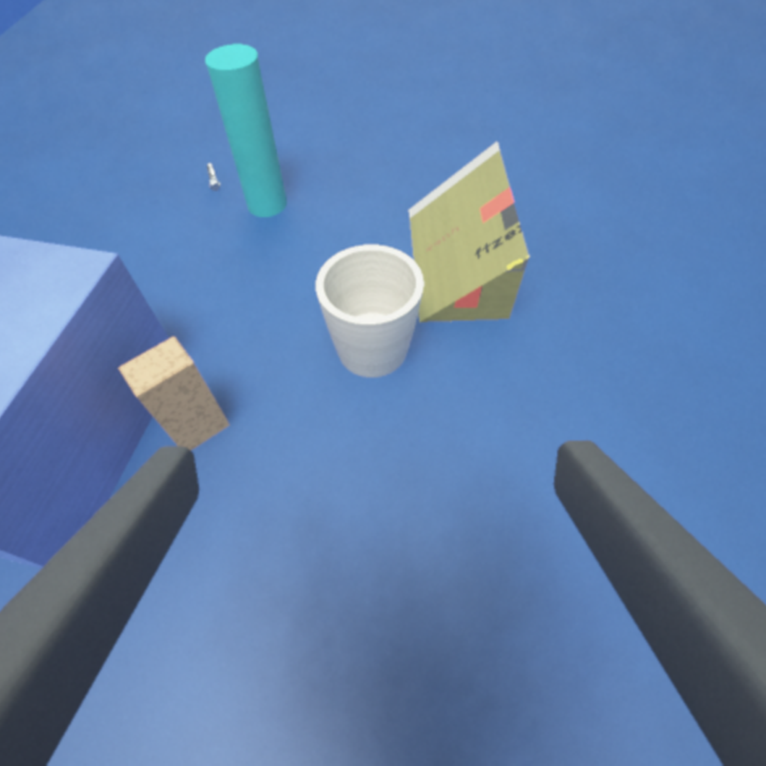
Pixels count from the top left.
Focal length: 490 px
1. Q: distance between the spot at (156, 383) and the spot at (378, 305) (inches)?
4
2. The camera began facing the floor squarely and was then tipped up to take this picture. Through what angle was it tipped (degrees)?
32
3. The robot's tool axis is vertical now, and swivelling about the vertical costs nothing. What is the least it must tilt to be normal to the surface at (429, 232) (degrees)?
43
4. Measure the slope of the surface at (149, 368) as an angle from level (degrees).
0
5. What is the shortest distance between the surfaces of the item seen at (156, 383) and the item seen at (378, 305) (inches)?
2
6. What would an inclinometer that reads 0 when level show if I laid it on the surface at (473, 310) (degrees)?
90
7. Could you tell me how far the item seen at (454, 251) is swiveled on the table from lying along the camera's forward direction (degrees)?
1
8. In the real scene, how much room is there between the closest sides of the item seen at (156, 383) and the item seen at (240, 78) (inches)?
5
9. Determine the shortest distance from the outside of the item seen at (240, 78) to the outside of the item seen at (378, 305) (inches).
4
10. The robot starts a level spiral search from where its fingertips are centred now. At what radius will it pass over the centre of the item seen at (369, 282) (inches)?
4
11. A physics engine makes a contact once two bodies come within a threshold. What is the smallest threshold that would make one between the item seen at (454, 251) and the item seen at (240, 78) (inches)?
3
